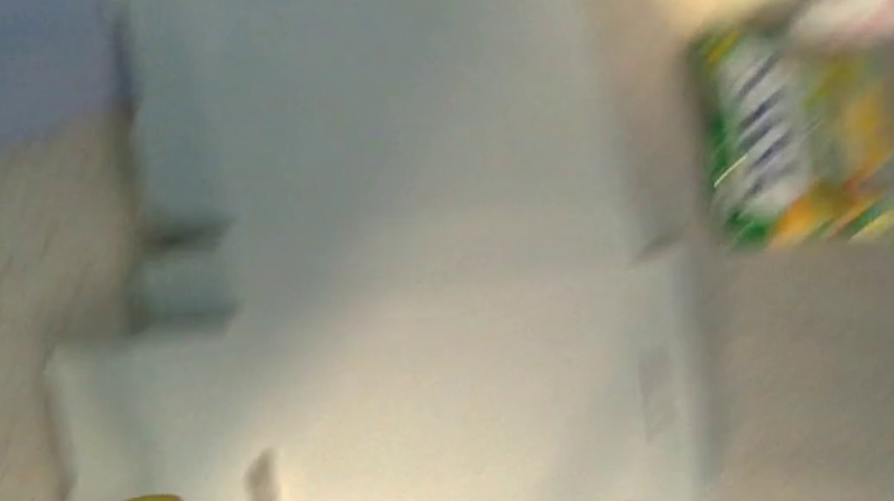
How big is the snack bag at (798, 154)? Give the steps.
True size ≈ 12.2 cm
Opposite edges: (784, 42), (810, 239)
Size in the image = sqrt((810 - 784)^2 + (239 - 42)^2) = 199 px
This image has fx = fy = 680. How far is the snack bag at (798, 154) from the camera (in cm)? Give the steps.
Depth = focal length * true size / size in the image = 680 * 12.2 / 199 = 41.7 cm
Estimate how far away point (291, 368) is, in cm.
25.4
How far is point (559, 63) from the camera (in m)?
0.35
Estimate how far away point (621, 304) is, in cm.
34.3
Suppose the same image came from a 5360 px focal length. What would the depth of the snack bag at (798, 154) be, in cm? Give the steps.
Depth = focal length * true size / size in the image = 5360 * 12.2 / 199 = 328.6 cm
